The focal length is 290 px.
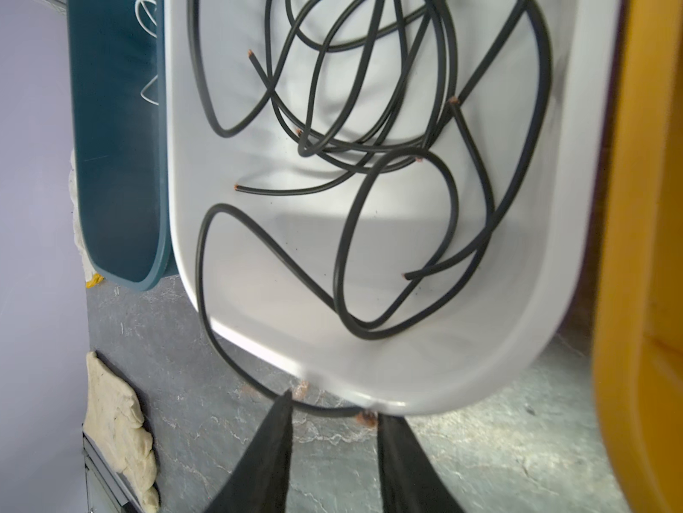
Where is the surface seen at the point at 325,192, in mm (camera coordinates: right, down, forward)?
(-9, -35, 163)

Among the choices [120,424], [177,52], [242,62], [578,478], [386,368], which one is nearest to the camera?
[386,368]

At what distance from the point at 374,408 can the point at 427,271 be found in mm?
60

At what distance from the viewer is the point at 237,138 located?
0.532 ft

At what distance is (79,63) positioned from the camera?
0.225 m

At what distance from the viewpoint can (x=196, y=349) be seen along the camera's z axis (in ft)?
0.897

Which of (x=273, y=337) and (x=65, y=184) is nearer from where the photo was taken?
(x=273, y=337)

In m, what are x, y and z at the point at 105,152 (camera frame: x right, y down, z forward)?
(-0.209, -0.086, 0.245)

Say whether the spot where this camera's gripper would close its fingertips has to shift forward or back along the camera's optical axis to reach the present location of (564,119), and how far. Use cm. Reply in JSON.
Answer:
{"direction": "back", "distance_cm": 4.2}

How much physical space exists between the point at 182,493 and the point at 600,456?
0.383 meters

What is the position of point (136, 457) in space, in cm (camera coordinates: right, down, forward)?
(-25.0, 22.8, 35.0)

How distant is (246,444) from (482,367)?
235 mm

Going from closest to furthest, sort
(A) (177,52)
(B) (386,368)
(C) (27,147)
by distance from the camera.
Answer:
(B) (386,368) → (A) (177,52) → (C) (27,147)

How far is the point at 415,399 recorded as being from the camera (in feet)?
0.255

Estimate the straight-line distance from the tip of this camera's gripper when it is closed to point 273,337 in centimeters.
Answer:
3.7

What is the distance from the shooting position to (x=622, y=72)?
49mm

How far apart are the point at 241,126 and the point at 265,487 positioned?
0.159 metres

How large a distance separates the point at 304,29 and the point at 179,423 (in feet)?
1.173

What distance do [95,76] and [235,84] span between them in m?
0.176

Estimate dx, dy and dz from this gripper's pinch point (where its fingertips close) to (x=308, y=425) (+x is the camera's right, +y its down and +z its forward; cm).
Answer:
(-1.8, 5.7, 9.7)

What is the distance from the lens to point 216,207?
0.153 metres

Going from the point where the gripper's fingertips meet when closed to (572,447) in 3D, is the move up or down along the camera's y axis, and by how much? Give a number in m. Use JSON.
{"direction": "down", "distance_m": 0.020}

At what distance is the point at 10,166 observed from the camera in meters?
0.436

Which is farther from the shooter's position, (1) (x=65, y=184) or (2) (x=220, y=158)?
(1) (x=65, y=184)

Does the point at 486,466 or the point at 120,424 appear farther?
the point at 120,424

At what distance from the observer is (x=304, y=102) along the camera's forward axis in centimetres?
16.4

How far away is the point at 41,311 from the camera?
18.64 inches
